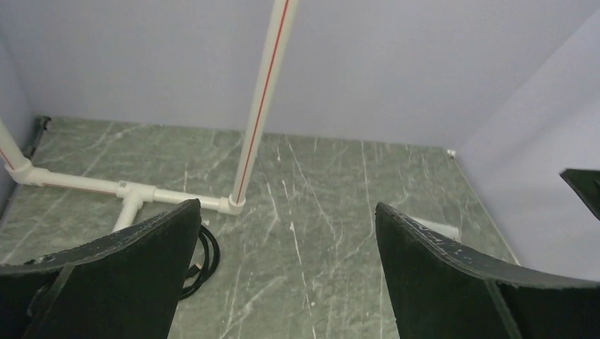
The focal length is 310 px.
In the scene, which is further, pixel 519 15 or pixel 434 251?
pixel 519 15

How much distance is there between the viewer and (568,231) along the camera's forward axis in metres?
0.738

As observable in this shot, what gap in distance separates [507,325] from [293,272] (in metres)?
0.568

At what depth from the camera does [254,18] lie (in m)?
0.582

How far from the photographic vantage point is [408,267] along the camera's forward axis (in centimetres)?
10.3

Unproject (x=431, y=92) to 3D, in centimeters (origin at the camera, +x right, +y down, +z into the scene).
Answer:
(36.0, -21.4, 82.5)

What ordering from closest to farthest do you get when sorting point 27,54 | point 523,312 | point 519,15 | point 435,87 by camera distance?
1. point 523,312
2. point 27,54
3. point 519,15
4. point 435,87

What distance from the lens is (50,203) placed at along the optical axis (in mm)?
543

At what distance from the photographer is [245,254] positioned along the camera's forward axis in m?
0.592

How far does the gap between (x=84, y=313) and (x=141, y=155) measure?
2.183 feet

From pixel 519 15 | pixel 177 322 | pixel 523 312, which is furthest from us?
pixel 519 15

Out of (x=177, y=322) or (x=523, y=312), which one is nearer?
(x=523, y=312)

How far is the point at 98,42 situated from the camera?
560 millimetres

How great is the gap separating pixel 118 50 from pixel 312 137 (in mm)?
498

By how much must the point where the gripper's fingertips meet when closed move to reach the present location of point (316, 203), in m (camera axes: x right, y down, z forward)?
(0.047, 0.059, 0.573)

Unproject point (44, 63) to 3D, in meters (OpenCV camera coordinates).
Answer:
(-0.481, -0.205, 0.570)

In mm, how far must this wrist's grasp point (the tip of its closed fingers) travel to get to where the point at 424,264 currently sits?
74

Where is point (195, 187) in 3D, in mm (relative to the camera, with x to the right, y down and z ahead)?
(-222, 34, 653)

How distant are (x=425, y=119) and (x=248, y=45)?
1.862ft

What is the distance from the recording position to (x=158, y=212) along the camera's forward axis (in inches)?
23.24

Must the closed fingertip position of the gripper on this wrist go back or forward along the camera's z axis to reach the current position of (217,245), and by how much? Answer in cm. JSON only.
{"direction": "forward", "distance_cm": 43.1}

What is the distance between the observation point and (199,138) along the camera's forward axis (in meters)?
0.741

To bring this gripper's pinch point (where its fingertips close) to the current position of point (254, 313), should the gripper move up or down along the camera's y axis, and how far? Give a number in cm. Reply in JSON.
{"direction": "down", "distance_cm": 23.0}

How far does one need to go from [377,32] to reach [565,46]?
1.672 ft

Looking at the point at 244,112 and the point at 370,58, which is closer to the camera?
the point at 370,58

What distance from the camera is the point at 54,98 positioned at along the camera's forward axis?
63.0cm

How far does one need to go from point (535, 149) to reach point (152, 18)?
0.967 metres
